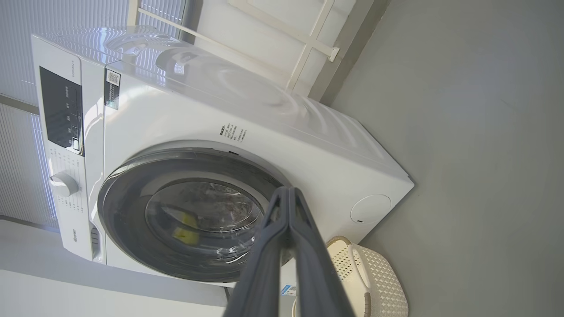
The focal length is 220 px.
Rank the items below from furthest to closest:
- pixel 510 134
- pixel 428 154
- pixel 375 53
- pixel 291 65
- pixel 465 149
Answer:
pixel 291 65
pixel 375 53
pixel 428 154
pixel 465 149
pixel 510 134

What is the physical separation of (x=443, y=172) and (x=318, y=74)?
84.5 centimetres

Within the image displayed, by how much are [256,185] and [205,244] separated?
300 mm

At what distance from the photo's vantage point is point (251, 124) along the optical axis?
401 mm

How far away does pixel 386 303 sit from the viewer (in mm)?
393

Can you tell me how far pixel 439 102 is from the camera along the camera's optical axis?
22.02 inches

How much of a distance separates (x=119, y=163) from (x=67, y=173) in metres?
0.124

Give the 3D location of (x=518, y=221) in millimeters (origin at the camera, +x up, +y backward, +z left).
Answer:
(-105, -337, -392)

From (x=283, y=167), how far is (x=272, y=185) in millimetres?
52

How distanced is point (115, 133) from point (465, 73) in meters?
0.777

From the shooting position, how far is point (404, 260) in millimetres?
515

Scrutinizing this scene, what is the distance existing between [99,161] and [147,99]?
18.1cm

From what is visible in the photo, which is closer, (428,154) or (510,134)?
(510,134)

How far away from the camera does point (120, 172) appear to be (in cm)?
39.5

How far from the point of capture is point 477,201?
408 millimetres

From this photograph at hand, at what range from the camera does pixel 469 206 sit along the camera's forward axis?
1.377 feet

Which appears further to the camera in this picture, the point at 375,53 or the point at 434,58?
the point at 375,53

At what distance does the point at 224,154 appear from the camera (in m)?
0.388

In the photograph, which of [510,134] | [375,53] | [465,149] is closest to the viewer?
[510,134]

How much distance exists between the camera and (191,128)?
0.398 m

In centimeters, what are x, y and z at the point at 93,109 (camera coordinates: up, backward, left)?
(8.4, -36.0, 32.3)

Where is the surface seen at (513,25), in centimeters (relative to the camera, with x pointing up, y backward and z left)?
(28.3, -42.4, -49.3)

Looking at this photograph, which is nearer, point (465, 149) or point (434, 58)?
point (465, 149)
